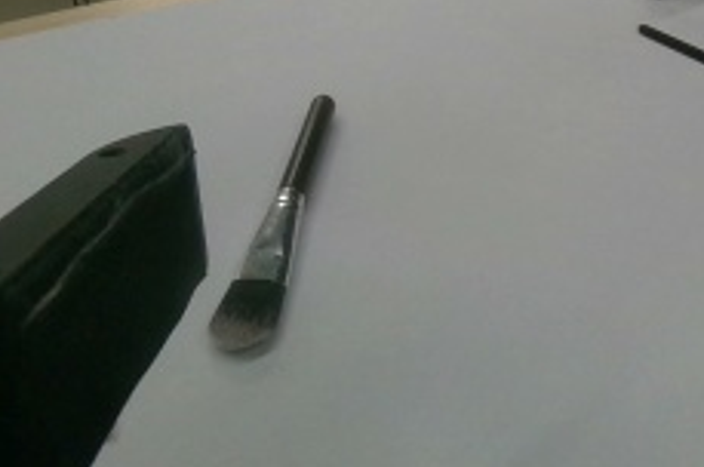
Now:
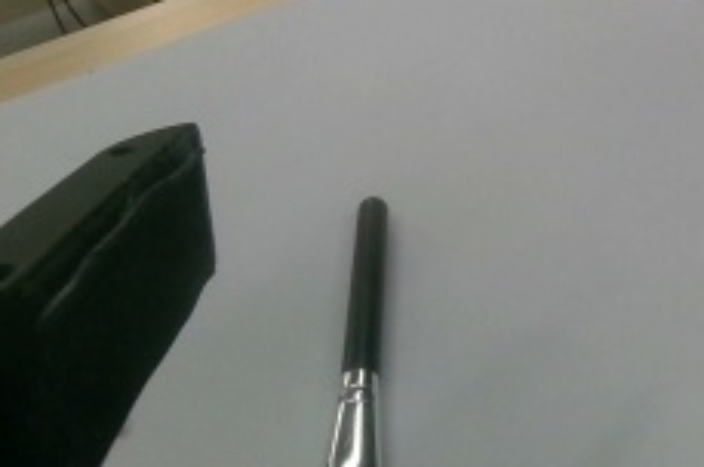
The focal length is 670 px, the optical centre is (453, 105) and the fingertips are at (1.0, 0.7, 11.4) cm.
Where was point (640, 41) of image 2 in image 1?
[575, 23]
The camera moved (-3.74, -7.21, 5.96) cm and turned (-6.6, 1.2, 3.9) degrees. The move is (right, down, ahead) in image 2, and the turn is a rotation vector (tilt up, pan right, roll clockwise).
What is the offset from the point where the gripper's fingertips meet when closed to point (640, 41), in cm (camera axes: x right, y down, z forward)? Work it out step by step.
In image 1: (575, 23)
Lens distortion: small
Without the rotation = (575, 23) rotated by (6.6, -1.2, -3.9) degrees = (554, -64)
Shift in y = -64 - 41 = -105 px
Pixels from centre = -64 - 105 = -169 px
Depth = (focal length * move down - pixels from centre * move ahead) / shift = (670 * (-7.21) - (-169) * 5.96) / (-105) = (-4830.7 - (-1007.24)) / (-105) = -3823.46 / (-105) = 36.4 cm
Right of the camera = (x - centre x) * depth / focal length = (640 - 453) * 36.4 / 670 = 10.2 cm
Down from the camera = (y - centre y) * depth / focal length = (41 - 105) * 36.4 / 670 = -3.5 cm
Offset = (right, down, depth) - fingertips = (10.2, -3.5, 36.4) - (1.0, 0.7, 11.4) = (9.2, -4.2, 25.0) cm
Between the fingers? no
